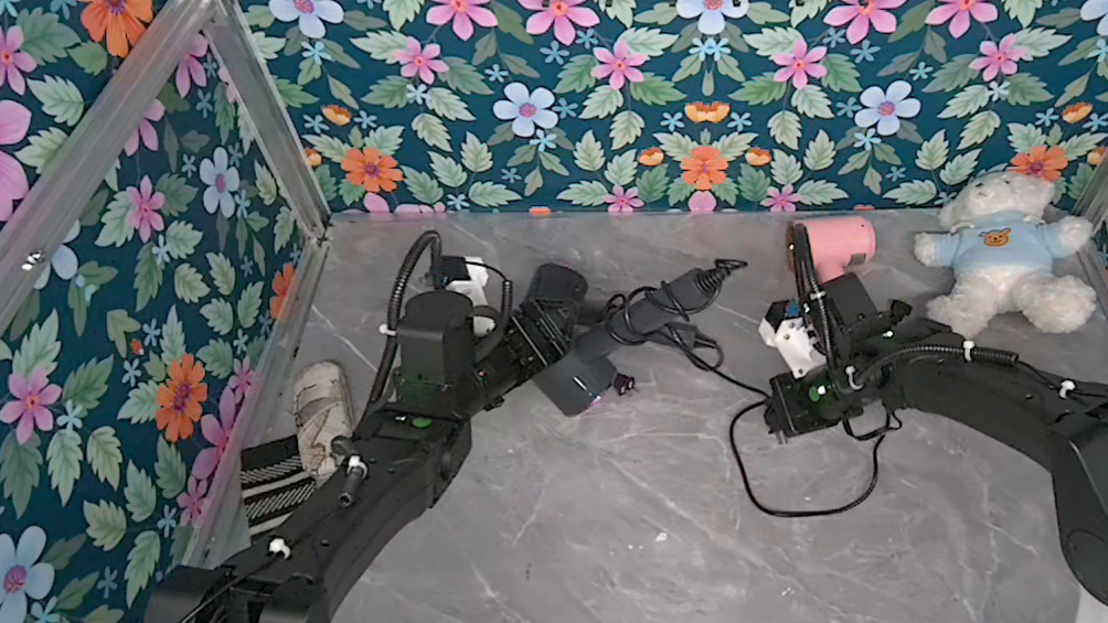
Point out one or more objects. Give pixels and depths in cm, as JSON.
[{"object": "black white striped sock", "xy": [263, 464], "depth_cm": 96.2}]
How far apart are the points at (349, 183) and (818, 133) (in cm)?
69.9
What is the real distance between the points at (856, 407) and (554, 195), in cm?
61.8
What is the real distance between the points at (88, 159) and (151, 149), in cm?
16.2
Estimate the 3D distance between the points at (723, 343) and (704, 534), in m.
0.258
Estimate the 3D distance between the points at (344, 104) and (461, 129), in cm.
15.8
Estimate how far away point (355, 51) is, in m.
1.044
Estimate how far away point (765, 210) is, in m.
1.265
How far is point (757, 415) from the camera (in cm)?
101.5
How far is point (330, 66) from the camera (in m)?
1.062
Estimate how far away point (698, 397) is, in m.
1.033
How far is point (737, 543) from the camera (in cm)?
91.4
